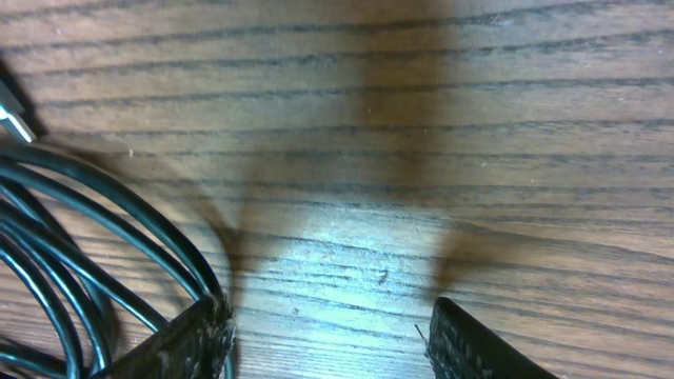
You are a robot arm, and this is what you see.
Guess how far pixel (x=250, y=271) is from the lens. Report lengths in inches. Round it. about 4 inches
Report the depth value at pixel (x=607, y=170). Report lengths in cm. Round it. about 8 centimeters
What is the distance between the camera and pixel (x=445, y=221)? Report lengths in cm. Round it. about 9 centimeters
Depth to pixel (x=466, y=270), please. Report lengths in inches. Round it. about 4 inches
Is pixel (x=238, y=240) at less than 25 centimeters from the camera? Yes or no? yes
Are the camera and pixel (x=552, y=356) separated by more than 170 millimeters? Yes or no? no
